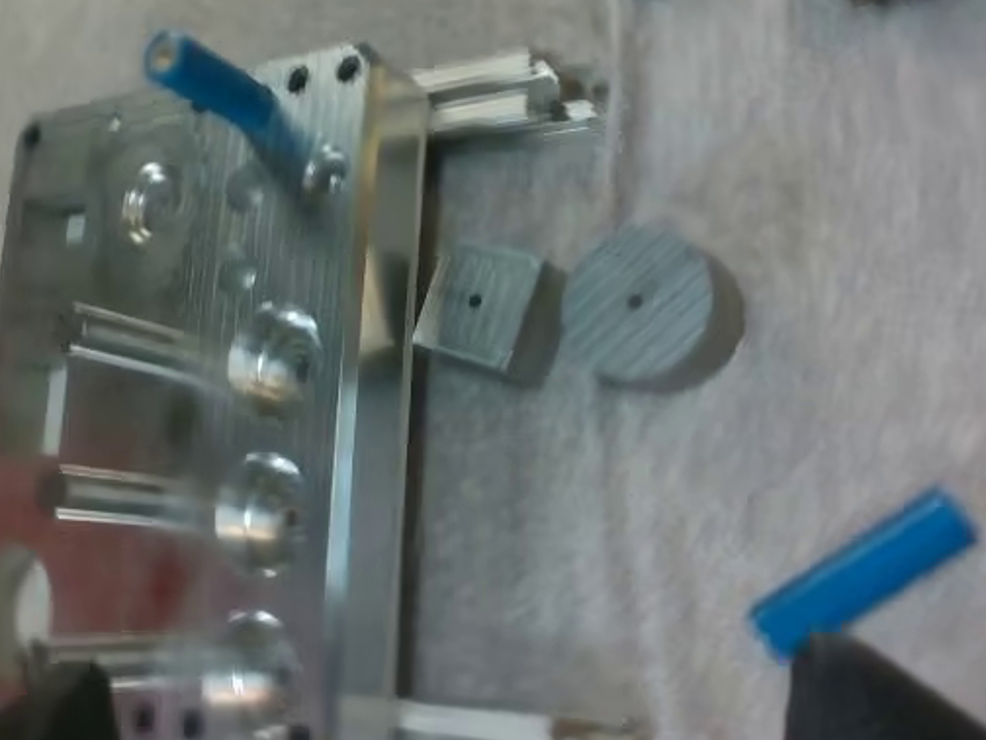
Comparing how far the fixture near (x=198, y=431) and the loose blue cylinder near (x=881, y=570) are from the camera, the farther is the fixture.
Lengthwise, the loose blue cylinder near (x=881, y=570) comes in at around 2.5 in.
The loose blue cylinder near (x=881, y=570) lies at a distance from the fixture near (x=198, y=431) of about 8.8 in.
